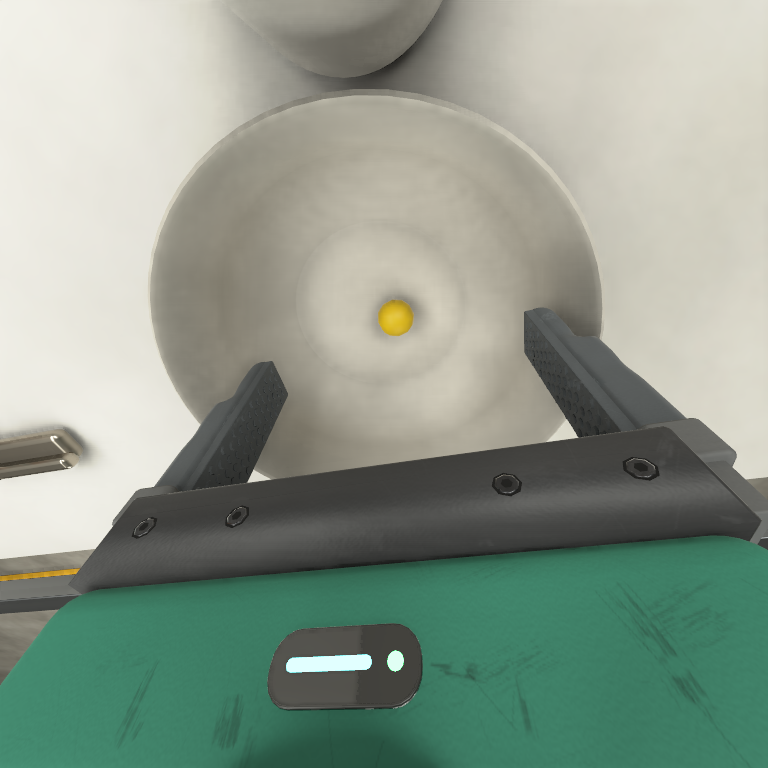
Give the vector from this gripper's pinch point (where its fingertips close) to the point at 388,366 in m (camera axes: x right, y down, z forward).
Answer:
(-0.002, 0.001, 0.062)

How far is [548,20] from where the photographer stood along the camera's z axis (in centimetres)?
13.2

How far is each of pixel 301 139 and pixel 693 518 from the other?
0.14 meters

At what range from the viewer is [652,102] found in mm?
144

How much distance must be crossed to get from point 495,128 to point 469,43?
77 mm

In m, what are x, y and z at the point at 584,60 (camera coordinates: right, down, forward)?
(0.082, -0.132, 0.138)

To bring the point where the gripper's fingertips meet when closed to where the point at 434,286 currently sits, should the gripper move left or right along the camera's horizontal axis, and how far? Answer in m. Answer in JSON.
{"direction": "right", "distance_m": 0.022}

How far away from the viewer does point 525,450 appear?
6.2 centimetres

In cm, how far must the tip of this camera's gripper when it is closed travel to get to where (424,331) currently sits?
5.4

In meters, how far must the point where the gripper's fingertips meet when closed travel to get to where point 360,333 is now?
0.06

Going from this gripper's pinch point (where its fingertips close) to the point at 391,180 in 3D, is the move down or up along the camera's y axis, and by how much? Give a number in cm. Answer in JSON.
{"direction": "up", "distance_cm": 7.6}

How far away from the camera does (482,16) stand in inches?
5.20

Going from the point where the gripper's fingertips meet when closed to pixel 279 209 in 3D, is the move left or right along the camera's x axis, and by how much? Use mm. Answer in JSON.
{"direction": "left", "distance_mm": 52}

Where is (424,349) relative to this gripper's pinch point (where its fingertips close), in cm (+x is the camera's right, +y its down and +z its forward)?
(2.0, -0.9, 5.4)

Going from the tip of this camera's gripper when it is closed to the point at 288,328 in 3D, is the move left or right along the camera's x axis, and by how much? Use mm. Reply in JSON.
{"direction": "left", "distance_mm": 61}

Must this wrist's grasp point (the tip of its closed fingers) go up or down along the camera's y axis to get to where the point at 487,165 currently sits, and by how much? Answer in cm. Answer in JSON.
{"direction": "up", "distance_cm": 6.2}

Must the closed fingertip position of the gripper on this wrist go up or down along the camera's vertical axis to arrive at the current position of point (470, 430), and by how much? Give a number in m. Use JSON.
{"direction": "down", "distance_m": 0.039}

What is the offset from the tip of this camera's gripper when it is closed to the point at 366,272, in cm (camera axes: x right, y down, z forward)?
(-1.5, -4.7, 3.0)

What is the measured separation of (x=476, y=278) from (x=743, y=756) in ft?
0.56

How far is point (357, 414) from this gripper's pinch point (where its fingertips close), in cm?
7.9
